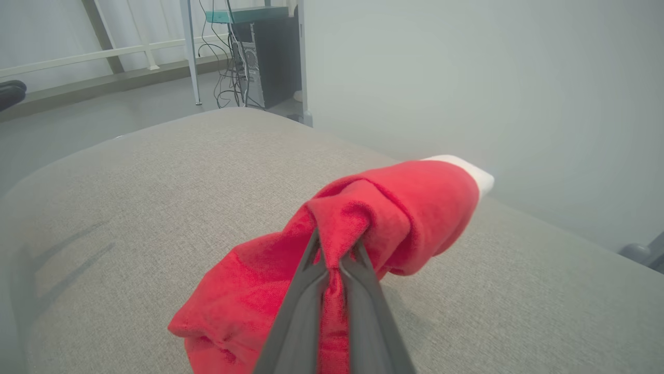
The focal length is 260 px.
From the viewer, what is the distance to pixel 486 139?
1.910 feet

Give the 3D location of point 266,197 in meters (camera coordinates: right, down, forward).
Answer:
(-0.087, -0.015, 0.340)

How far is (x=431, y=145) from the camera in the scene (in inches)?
26.84

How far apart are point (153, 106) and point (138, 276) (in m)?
1.730

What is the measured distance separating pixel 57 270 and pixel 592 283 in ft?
1.861

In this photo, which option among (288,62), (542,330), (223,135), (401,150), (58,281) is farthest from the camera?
(288,62)

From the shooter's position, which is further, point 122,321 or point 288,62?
point 288,62

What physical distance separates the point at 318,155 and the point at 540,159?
0.462m

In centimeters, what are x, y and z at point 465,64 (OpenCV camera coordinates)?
(28.3, -30.7, 53.5)

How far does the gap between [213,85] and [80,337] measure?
77.54 inches

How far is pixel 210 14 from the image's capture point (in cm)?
106.9

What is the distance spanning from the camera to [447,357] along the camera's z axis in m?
0.193

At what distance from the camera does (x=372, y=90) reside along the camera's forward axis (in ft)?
2.387

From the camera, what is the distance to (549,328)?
21.0cm

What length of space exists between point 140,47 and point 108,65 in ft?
0.800

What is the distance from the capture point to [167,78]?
182.5 cm

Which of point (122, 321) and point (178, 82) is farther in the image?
point (178, 82)

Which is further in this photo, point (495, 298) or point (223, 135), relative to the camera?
point (223, 135)

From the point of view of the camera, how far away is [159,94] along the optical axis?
1678mm

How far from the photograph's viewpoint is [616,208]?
1.580 feet

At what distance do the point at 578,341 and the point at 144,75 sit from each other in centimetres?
234.9

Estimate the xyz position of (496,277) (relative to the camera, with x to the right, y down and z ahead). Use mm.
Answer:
(162, 68, 248)

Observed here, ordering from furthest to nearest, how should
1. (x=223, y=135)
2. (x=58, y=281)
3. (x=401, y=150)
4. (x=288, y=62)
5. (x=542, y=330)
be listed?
(x=288, y=62)
(x=401, y=150)
(x=223, y=135)
(x=58, y=281)
(x=542, y=330)
